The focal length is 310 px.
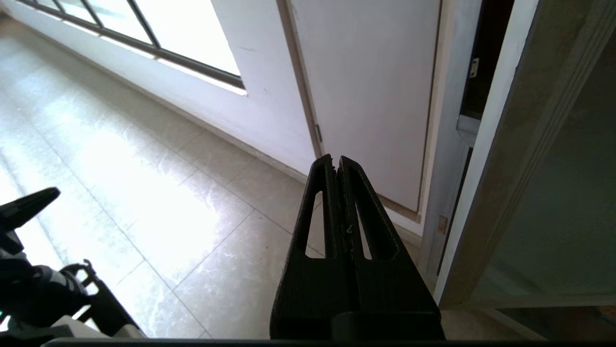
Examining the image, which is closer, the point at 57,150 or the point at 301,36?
the point at 301,36

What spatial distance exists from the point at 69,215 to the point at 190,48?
4.709 feet

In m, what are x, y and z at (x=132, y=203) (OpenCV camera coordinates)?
(-1.197, 0.201, 2.082)

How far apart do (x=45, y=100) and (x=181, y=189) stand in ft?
8.467

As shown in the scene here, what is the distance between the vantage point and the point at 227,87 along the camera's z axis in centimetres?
173.0

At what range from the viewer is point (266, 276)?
5.058 feet

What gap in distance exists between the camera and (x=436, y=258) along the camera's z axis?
1.054m

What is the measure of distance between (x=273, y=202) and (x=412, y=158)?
0.915 m

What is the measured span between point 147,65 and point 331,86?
1.875 metres

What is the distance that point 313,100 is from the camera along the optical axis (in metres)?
1.324

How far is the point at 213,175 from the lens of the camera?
2069 mm

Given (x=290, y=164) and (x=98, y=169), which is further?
(x=98, y=169)

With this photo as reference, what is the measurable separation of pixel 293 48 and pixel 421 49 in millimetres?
506

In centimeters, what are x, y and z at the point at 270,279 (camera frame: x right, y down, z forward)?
(-19.7, 51.9, 152.6)

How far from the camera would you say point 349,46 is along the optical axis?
3.289ft

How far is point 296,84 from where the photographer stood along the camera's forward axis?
4.169 ft

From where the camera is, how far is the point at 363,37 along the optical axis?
0.945 metres

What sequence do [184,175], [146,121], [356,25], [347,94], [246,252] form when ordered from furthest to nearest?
[146,121]
[184,175]
[246,252]
[347,94]
[356,25]

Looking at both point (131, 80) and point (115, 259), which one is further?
point (131, 80)

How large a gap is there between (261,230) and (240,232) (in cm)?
12.4

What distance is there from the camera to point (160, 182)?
2.139 m

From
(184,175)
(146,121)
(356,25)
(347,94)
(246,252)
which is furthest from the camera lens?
(146,121)

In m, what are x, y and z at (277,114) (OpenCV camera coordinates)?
(-0.160, -0.289, 1.539)
